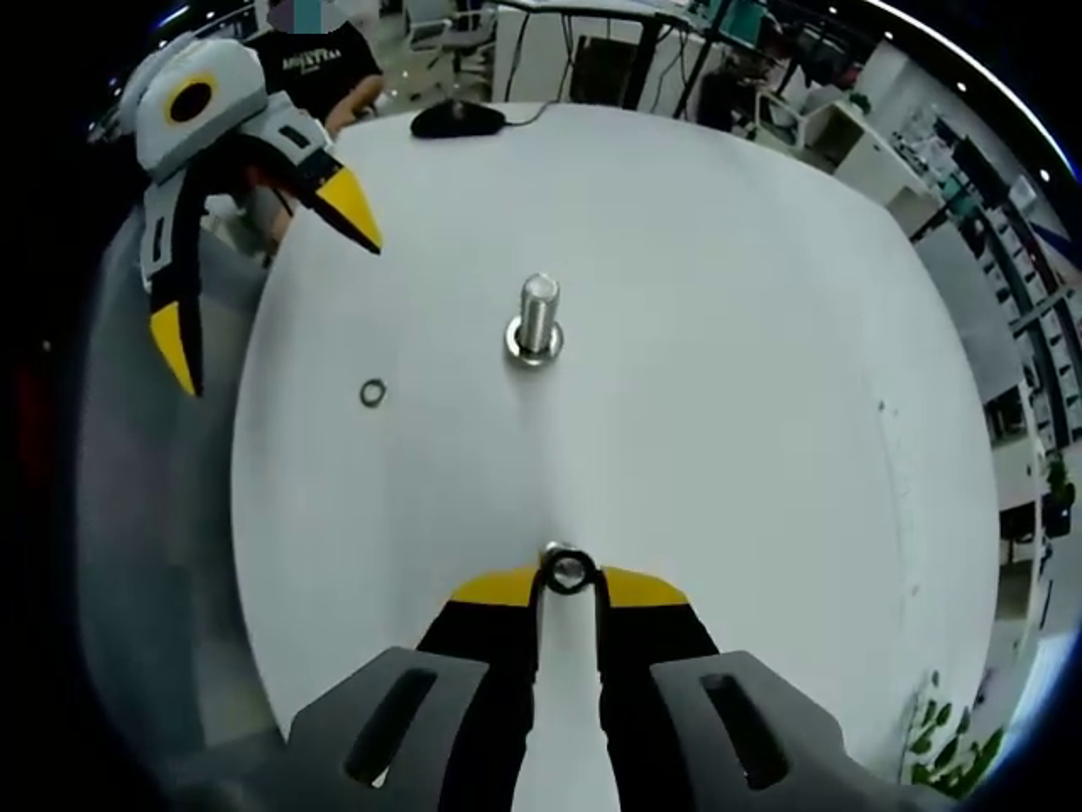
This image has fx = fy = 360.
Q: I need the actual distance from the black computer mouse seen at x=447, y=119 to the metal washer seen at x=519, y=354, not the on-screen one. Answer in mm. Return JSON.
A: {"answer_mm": 320}
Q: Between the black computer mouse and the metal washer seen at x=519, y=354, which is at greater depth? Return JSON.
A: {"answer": "black computer mouse"}
